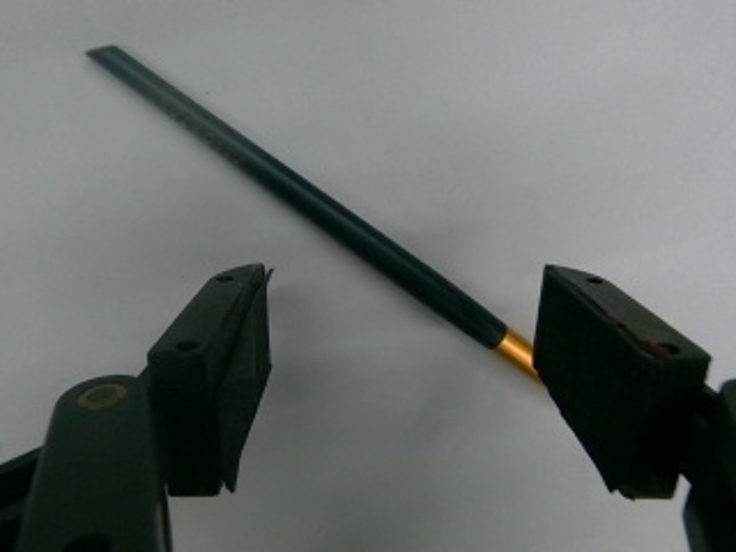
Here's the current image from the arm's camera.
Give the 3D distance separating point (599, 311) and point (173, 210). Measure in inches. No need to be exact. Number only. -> 3
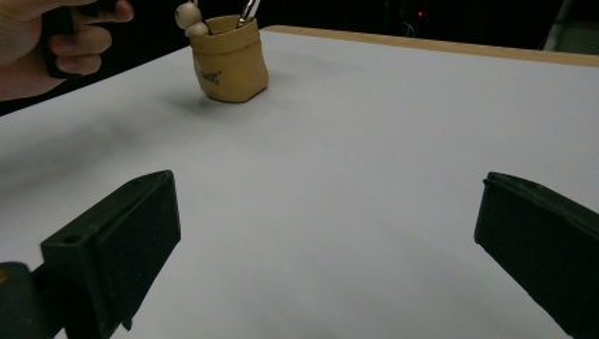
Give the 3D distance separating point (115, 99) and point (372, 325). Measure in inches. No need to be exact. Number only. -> 16
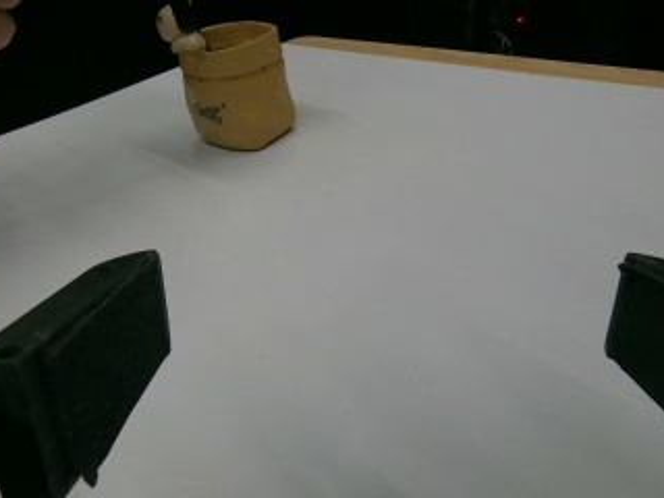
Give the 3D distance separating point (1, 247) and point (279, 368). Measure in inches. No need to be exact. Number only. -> 9
